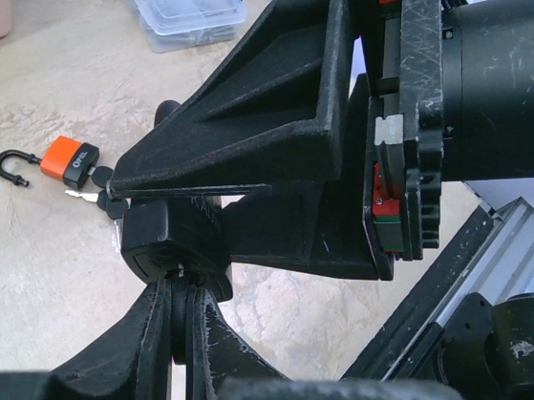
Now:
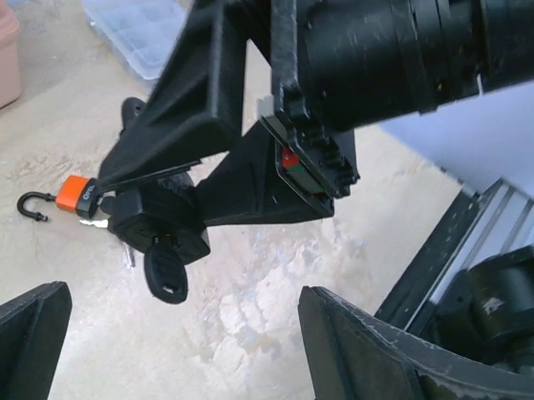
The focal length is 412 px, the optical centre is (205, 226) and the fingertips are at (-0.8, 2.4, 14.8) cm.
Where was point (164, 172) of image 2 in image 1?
[212, 189]
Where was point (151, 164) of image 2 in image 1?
[198, 176]
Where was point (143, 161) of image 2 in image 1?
[187, 170]
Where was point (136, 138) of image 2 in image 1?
[177, 135]
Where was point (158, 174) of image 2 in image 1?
[201, 190]
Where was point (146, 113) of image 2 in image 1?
[197, 103]
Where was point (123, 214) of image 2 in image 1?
[141, 235]
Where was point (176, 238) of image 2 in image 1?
[198, 275]
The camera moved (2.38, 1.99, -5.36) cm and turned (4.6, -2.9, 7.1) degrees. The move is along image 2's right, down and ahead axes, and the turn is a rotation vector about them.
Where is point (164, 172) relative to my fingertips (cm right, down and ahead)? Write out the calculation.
Same point in image 1: (212, 189)
Lens distortion: small
With the camera's turn undone = (212, 189) rotated by (-4.6, 2.9, -7.1) degrees = (230, 220)
Shift in x = 230 − 164 = 66 px
Pixels from centre = 230 − 205 = 25 px
Depth = (focal length × move right − pixels from centre × move ahead) ÷ shift = (412 × 2.38 − 25 × (-5.36)) ÷ 66 = (980.56 − (-134)) ÷ 66 = 1114.56 ÷ 66 = 16.9 cm
Right of the camera = (x − centre x) × depth ÷ focal length = (164 − 205) × 16.9 ÷ 412 = -1.7 cm
Down from the camera = (y − centre y) × depth ÷ focal length = (172 − 226) × 16.9 ÷ 412 = -2.2 cm
Offset = (right, down, depth) − fingertips = (-1.7, -2.2, 16.9) − (-0.8, 2.4, 14.8) = (-0.9, -4.6, 2.1) cm
Would closing now pinch that exact spot? no
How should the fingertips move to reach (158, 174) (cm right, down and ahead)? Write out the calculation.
Same point in image 1: (201, 190)
Lens distortion: small
With the camera's turn undone = (201, 190) rotated by (-4.6, 2.9, -7.1) degrees = (219, 223)
Shift in x = 219 − 158 = 61 px
Pixels from centre = 219 − 205 = 14 px
Depth = (focal length × move right − pixels from centre × move ahead) ÷ shift = (412 × 2.38 − 14 × (-5.36)) ÷ 61 = (980.56 − (-75.04)) ÷ 61 = 1055.6 ÷ 61 = 17.3 cm
Right of the camera = (x − centre x) × depth ÷ focal length = (158 − 205) × 17.3 ÷ 412 = -2.0 cm
Down from the camera = (y − centre y) × depth ÷ focal length = (174 − 226) × 17.3 ÷ 412 = -2.2 cm
Offset = (right, down, depth) − fingertips = (-2.0, -2.2, 17.3) − (-0.8, 2.4, 14.8) = (-1.2, -4.6, 2.5) cm
Would closing now pinch that exact spot? no
